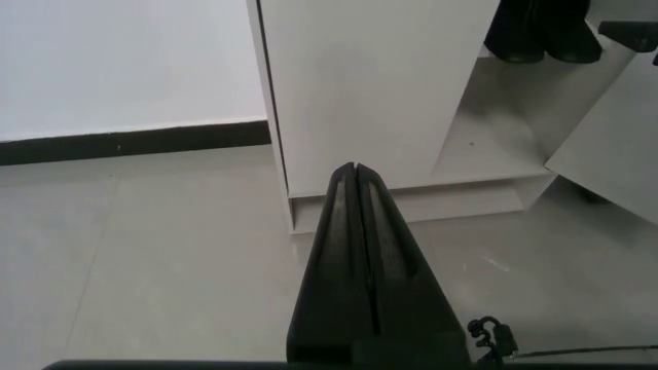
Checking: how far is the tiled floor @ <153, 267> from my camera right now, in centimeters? 51.9 cm
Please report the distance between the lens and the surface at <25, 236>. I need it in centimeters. 54.5 cm
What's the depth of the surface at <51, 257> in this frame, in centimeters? 52.7 cm
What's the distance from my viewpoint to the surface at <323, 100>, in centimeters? 35.4 cm
